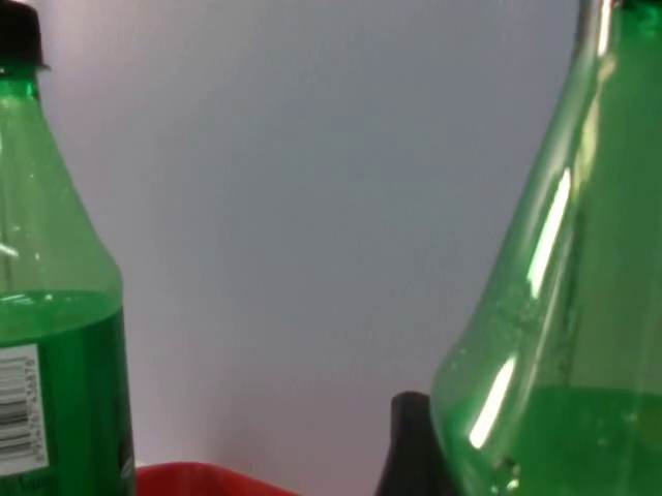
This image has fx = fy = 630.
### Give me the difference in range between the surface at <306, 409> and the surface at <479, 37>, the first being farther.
6.2 cm

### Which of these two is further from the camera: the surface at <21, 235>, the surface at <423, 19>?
the surface at <423, 19>

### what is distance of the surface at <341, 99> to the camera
29.6 cm

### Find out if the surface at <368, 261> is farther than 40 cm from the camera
no

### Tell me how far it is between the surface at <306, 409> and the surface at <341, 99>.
15.8 cm

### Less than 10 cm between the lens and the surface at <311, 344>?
no

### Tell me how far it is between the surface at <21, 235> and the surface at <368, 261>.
16.3 cm

